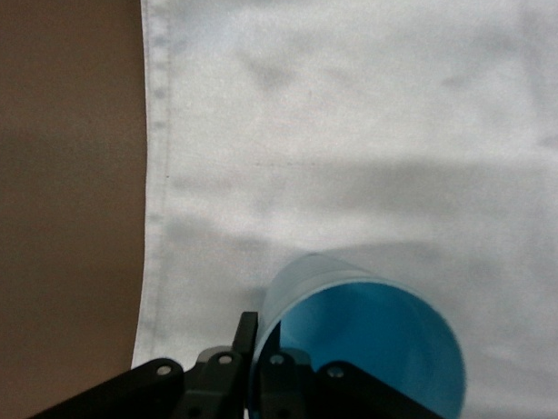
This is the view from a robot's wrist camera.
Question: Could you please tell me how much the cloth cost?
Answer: I'm sorry, but I can't tell the cloth's price from a photo.

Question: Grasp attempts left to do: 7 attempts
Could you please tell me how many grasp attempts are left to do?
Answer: There are 7 grasp attempts left to do.

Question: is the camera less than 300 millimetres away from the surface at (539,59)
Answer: Yep.

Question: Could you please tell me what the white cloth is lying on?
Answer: The white cloth is lying on a brown surface.

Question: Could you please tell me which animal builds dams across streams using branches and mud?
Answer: Beavers build dams across streams using branches and mud.

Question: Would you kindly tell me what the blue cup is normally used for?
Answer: A cup is normally used for holding drinks.

